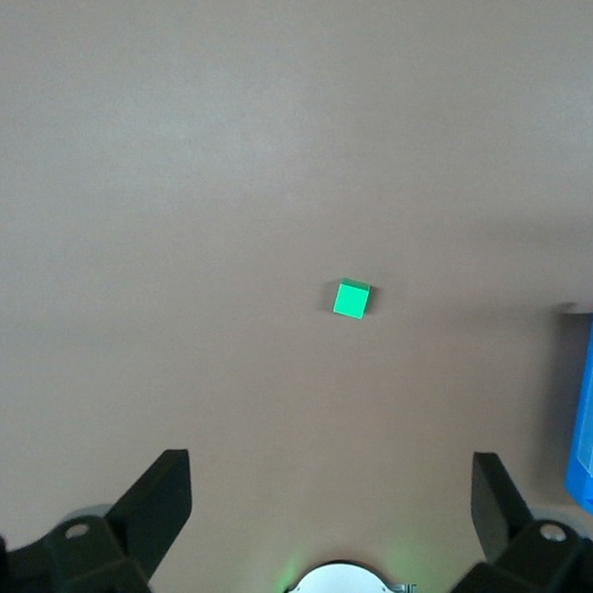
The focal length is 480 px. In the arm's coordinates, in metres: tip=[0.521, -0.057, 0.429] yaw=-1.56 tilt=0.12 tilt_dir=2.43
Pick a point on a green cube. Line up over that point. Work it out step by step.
Green cube: at (353, 293)
Where the gripper would land: (380, 291)
Gap right in the image ≈ -0.029 m
Gap up in the image ≈ 0.002 m
Image right, in the arm's axes = (cos(yaw), sin(yaw)) = (cos(-1.56), sin(-1.56)) = (0.011, -1.000)
Image up, in the arm's axes = (-sin(yaw), cos(yaw)) = (1.000, 0.011)
Move = gap right * image right + gap up * image up = -0.029 * (0.011, -1.000) + 0.002 * (1.000, 0.011) = (0.002, 0.029) m
New position = tip + move = (0.521, -0.057) + (0.002, 0.029) = (0.523, -0.028) m
Distance to move = sqrt(0.002^2 + 0.029^2) = 0.029 m
Already lined up (within 0.02 m)? 0.029 >= 0.02, so no
